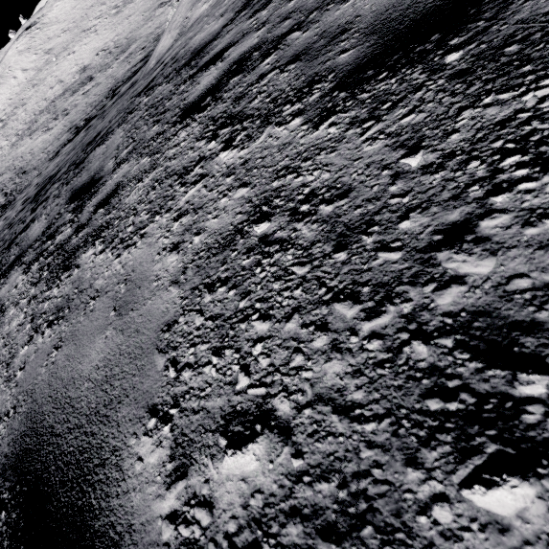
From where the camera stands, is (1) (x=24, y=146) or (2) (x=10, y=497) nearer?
(2) (x=10, y=497)

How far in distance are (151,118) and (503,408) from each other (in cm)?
454

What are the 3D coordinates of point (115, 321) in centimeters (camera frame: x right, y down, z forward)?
(-86, 26, 169)

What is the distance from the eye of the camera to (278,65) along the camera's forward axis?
2210 mm

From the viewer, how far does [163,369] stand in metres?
1.21

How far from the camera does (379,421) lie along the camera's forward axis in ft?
2.11

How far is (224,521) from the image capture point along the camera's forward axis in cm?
73

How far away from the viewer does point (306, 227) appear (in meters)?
1.14

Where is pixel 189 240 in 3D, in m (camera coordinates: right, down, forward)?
(-0.45, -0.18, 1.66)

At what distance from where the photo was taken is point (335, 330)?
2.72 ft

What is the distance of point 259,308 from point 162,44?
9.44m

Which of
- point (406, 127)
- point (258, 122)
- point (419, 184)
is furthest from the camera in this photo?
point (258, 122)

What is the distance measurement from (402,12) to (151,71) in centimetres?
757

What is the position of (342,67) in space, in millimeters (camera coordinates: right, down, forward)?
(359, -1077, 1615)

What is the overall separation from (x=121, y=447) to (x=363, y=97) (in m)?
1.70

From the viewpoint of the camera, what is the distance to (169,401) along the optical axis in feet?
3.56

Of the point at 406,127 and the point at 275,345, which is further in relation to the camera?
the point at 406,127

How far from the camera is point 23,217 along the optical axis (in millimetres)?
8145

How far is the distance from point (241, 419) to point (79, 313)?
1.72 metres

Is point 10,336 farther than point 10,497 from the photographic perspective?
Yes

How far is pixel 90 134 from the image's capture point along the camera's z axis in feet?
30.9

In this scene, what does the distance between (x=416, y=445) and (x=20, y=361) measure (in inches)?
107

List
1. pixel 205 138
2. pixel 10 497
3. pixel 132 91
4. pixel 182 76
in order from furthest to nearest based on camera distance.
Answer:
pixel 132 91, pixel 182 76, pixel 205 138, pixel 10 497
